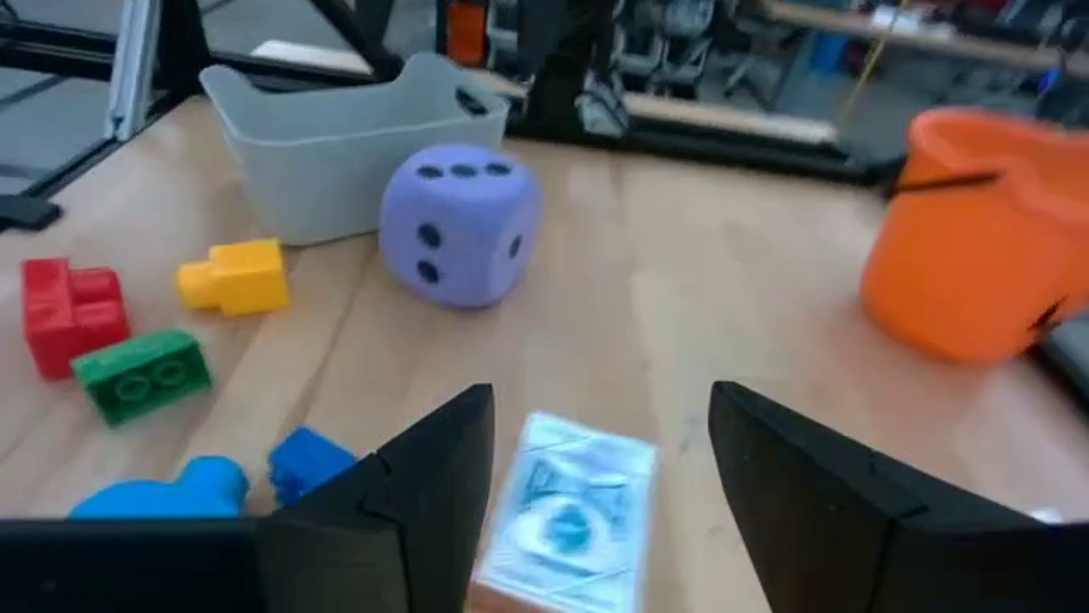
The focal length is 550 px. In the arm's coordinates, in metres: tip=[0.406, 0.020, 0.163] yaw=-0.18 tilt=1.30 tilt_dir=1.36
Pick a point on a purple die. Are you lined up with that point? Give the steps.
Purple die: at (460, 222)
Spot straight below the gripper: below the image
Offset right in the image ≈ -0.052 m
Offset up in the image ≈ 0.209 m
Image right, in the arm's axes = (cos(yaw), sin(yaw)) = (cos(-0.18), sin(-0.18)) = (0.984, -0.179)
Image up, in the arm's axes = (-sin(yaw), cos(yaw)) = (0.179, 0.984)
Move = offset right × image right + offset up × image up = -0.052 × (0.984, -0.179) + 0.209 × (0.179, 0.984) = (-0.014, 0.215) m
Target = tip + move = (0.406, 0.020) + (-0.014, 0.215) = (0.392, 0.235) m
Distance to move = √((-0.014)² + 0.215²) = 0.215 m
Lined up (within 0.02 m)? 0.215 ≥ 0.02, so no
